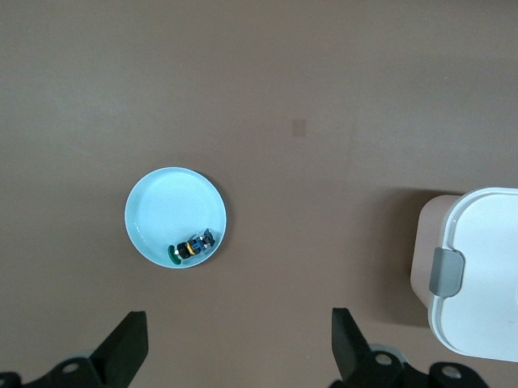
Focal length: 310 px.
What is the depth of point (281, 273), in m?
0.58
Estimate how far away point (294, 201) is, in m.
0.57
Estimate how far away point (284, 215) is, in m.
0.57
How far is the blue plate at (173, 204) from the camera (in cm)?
57.1
